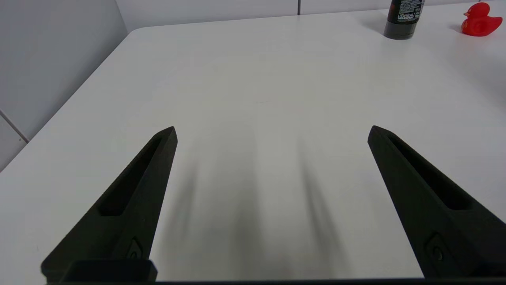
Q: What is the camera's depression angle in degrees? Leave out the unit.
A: 42
